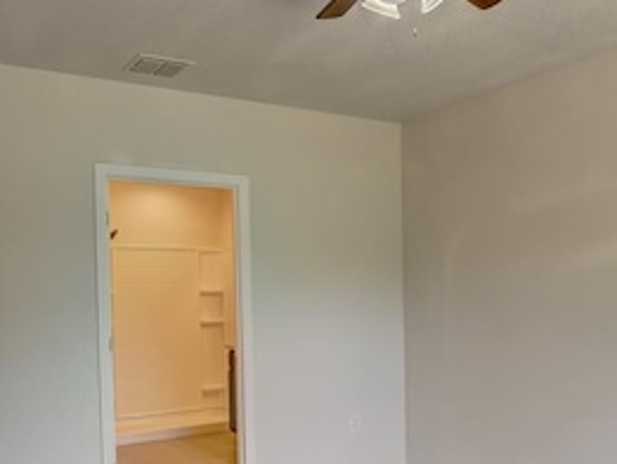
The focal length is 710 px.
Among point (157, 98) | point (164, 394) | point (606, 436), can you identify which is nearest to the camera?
point (606, 436)

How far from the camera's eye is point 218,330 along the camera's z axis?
7286mm

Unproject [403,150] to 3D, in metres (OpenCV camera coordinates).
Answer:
(0.70, -0.58, 5.19)

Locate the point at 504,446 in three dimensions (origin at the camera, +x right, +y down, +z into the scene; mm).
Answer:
(1203, 1310, 4171)

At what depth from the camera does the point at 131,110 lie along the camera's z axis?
13.9 ft

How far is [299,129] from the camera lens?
4807 mm

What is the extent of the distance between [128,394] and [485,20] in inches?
192

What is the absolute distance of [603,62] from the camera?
369cm

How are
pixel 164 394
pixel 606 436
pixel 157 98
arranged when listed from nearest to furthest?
pixel 606 436
pixel 157 98
pixel 164 394

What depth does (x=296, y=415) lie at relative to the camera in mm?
4602

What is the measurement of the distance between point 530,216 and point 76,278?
259 cm

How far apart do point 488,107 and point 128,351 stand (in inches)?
161

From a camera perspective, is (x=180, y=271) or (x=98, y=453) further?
(x=180, y=271)

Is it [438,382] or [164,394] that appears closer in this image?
[438,382]

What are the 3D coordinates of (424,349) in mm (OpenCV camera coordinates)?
(819, 825, 4886)

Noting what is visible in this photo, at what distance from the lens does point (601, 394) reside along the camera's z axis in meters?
3.60

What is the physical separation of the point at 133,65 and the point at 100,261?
3.53 feet

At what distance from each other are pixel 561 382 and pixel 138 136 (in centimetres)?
279

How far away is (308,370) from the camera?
4.68 m

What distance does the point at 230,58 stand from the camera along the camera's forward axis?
3.78 meters

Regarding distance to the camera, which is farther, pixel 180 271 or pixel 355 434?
pixel 180 271

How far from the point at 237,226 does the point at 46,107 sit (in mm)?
1251

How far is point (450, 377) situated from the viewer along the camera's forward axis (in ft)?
15.2
